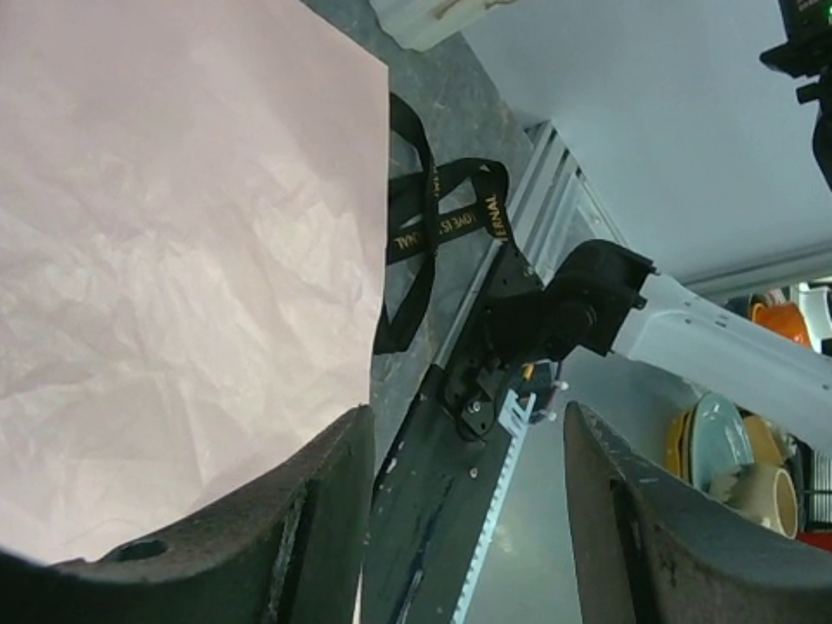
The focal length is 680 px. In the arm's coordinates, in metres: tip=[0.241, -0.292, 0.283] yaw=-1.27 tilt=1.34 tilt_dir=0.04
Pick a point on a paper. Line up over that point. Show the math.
Paper: pixel (149, 143)
Going straight down, the gripper lands at: (35, 495)
Offset right in the picture ≈ 0.016 m
Offset up in the picture ≈ 0.199 m
Picture right, in the arm's axes = (cos(yaw), sin(yaw)) = (cos(-1.27), sin(-1.27)) = (0.296, -0.955)
Picture up, in the arm's axes = (-sin(yaw), cos(yaw)) = (0.955, 0.296)
Move = offset right × picture right + offset up × picture up = 0.016 × (0.296, -0.955) + 0.199 × (0.955, 0.296) = (0.195, 0.044) m
New position = tip + move = (0.241, -0.292) + (0.195, 0.044) = (0.436, -0.248) m
Length of the move = √(0.195² + 0.044²) = 0.200 m
Lined up to begin with (within 0.02 m)? 0.200 ≥ 0.02, so no
